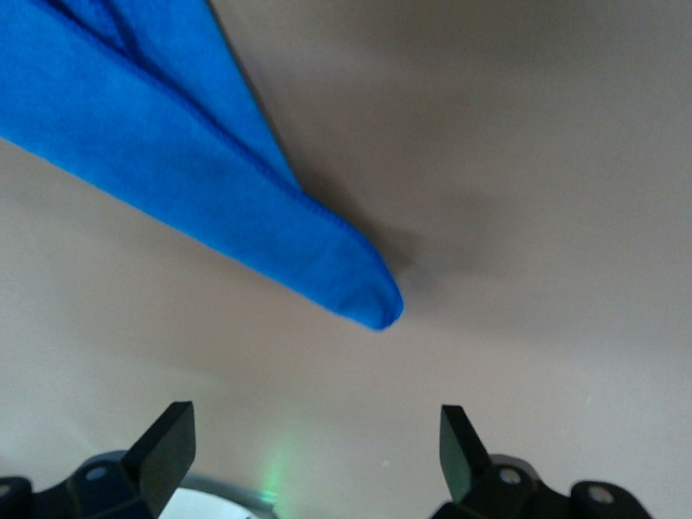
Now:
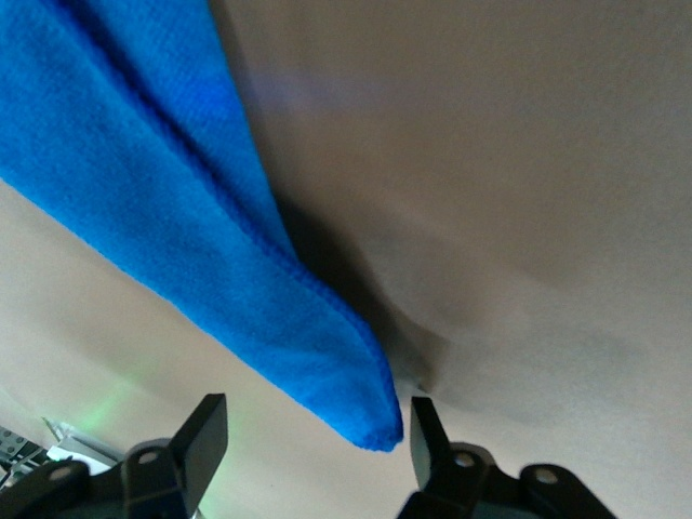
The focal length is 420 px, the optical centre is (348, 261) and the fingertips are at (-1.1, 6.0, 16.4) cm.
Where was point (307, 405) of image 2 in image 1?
[340, 311]
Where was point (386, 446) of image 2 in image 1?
[396, 316]
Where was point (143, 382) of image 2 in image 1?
[214, 371]
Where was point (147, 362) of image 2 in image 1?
[218, 346]
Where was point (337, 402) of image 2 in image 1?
[358, 302]
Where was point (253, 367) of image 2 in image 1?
[300, 291]
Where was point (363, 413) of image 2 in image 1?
[376, 301]
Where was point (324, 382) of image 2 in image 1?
[347, 289]
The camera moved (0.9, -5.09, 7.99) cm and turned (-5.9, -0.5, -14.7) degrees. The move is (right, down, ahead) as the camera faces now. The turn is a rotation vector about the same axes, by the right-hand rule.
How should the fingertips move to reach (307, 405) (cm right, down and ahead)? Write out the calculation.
In image 1: (340, 311)
Lens distortion: small
Corrected for the turn = (340, 311) rotated by (5.9, 0.5, 14.7) degrees = (337, 265)
Parallax in y = 265 − 405 = -140 px
Pixels from centre = 265 − 261 = 4 px
Depth = (focal length × move down − pixels from centre × move ahead) / parallax = (420 × (-5.09) − 4 × 7.99) / (-140) = (-2137.8 − 31.96) / (-140) = -2169.76 / (-140) = 15.5 cm
Right of the camera = (x − centre x) × depth / focal length = (307 − 348) × 15.5 / 420 = -1.5 cm
Down from the camera = (y − centre y) × depth / focal length = (405 − 261) × 15.5 / 420 = 5.3 cm
From the fingertips = (right, down, depth) − fingertips = (-1.5, 5.3, 15.5) − (-1.1, 6.0, 16.4) = (-0.4, -0.7, -0.9) cm
Is that point where the fingertips would close? yes
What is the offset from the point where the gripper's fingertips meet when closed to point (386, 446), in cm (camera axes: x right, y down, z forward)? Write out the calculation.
In image 1: (396, 316)
Lens distortion: small
Corrected for the turn = (396, 316) rotated by (5.9, 0.5, 14.7) degrees = (389, 284)
Parallax in y = 284 − 446 = -162 px
Pixels from centre = 284 − 261 = 23 px
Depth = (focal length × move down − pixels from centre × move ahead) / parallax = (420 × (-5.09) − 23 × 7.99) / (-162) = (-2137.8 − 183.77) / (-162) = -2321.57 / (-162) = 14.3 cm
Right of the camera = (x − centre x) × depth / focal length = (386 − 348) × 14.3 / 420 = 1.3 cm
Down from the camera = (y − centre y) × depth / focal length = (446 − 261) × 14.3 / 420 = 6.3 cm
From the fingertips = (right, down, depth) − fingertips = (1.3, 6.3, 14.3) − (-1.1, 6.0, 16.4) = (2.4, 0.3, -2.1) cm
Is that point where the fingertips would close? maybe
